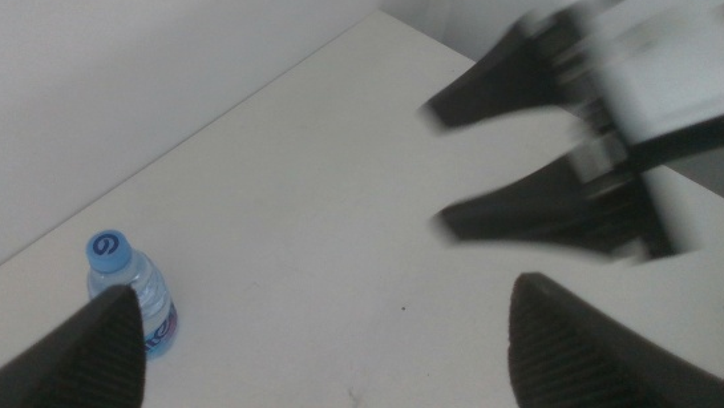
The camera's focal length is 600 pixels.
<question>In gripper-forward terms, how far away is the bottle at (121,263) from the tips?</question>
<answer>Roughly 31.2 centimeters</answer>
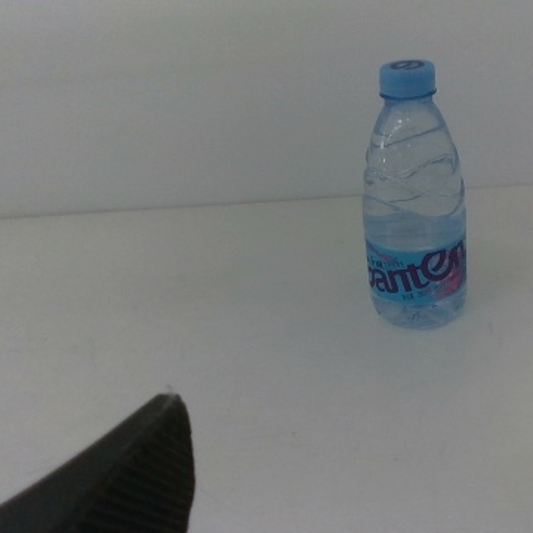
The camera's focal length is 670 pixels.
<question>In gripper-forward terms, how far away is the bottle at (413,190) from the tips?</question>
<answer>Roughly 28.2 centimeters</answer>
